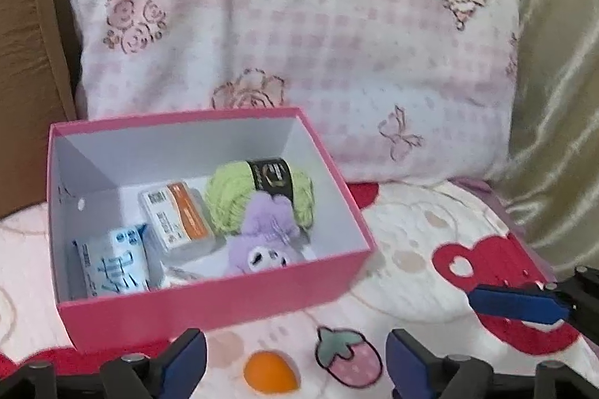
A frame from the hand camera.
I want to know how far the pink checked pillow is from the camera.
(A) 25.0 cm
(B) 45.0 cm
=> B
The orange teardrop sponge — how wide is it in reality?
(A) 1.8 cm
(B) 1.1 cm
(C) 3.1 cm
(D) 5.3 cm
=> D
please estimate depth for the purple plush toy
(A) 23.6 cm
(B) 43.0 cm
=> B
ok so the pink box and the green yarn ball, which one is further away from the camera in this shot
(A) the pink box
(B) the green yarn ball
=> B
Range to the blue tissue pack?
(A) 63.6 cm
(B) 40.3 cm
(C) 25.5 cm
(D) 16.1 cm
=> B
